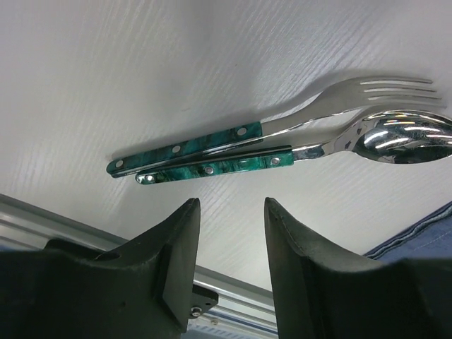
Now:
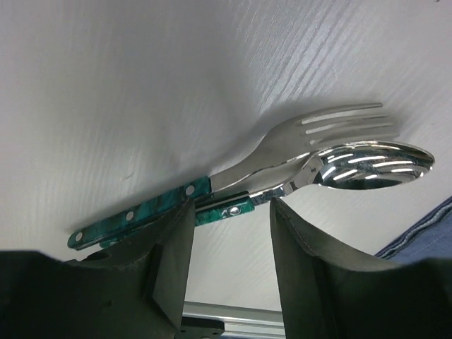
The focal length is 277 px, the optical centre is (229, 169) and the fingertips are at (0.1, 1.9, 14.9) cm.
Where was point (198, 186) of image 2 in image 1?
[250, 128]
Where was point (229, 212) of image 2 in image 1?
[270, 163]
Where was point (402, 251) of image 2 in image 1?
[408, 242]
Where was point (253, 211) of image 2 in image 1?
[291, 165]
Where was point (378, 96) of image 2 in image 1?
[430, 73]
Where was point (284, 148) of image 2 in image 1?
[341, 103]
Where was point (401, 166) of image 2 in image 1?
[450, 140]
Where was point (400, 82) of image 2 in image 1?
out of view
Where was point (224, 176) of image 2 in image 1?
[275, 124]
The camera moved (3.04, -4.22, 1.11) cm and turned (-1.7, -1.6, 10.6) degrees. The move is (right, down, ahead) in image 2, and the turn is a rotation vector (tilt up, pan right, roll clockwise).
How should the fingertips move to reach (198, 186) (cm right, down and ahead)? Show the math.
Match in image 1: (250, 128)
Lens distortion: small
Without the rotation = (250, 128) rotated by (1.7, 1.6, -10.6) degrees = (249, 116)
Parallax in y = 116 - 186 = -70 px
Pixels from centre = 116 - 169 = -53 px
Depth = (focal length * move down - pixels from centre * move ahead) / parallax = (277 * (-4.22) - (-53) * 1.11) / (-70) = (-1168.94 - (-58.83)) / (-70) = -1110.11 / (-70) = 15.9 cm
Right of the camera = (x - centre x) * depth / focal length = (198 - 229) * 15.9 / 277 = -1.8 cm
Down from the camera = (y - centre y) * depth / focal length = (186 - 169) * 15.9 / 277 = 1.0 cm
From the fingertips = (right, down, depth) - fingertips = (-1.8, 1.0, 15.9) - (0.1, 1.9, 14.9) = (-1.9, -0.9, 1.0) cm
Would the fingertips close on that exact spot? maybe
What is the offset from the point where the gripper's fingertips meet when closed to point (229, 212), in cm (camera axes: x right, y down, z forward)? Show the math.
Match in image 1: (270, 163)
Lens distortion: small
Without the rotation = (270, 163) rotated by (1.7, 1.6, -10.6) degrees = (275, 147)
Parallax in y = 147 - 212 = -65 px
Pixels from centre = 147 - 169 = -22 px
Depth = (focal length * move down - pixels from centre * move ahead) / parallax = (277 * (-4.22) - (-22) * 1.11) / (-65) = (-1168.94 - (-24.42)) / (-65) = -1144.52 / (-65) = 17.6 cm
Right of the camera = (x - centre x) * depth / focal length = (229 - 229) * 17.6 / 277 = 0.0 cm
Down from the camera = (y - centre y) * depth / focal length = (212 - 169) * 17.6 / 277 = 2.7 cm
From the fingertips = (right, down, depth) - fingertips = (0.0, 2.7, 17.6) - (0.1, 1.9, 14.9) = (-0.1, 0.8, 2.7) cm
Would the fingertips close on that exact spot? no
